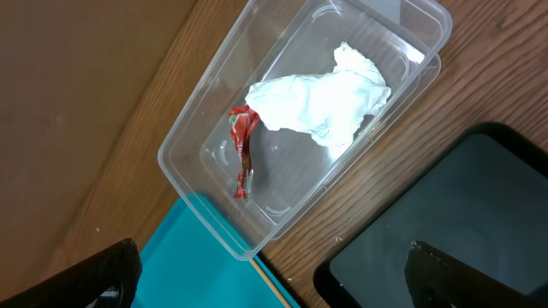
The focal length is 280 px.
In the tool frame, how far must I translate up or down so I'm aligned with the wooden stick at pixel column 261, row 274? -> 0.270 m down
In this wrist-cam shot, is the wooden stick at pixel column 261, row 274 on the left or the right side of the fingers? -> Left
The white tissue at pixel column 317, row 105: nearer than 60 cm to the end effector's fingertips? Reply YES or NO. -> YES
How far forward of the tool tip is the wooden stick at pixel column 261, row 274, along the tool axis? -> 0.233 m
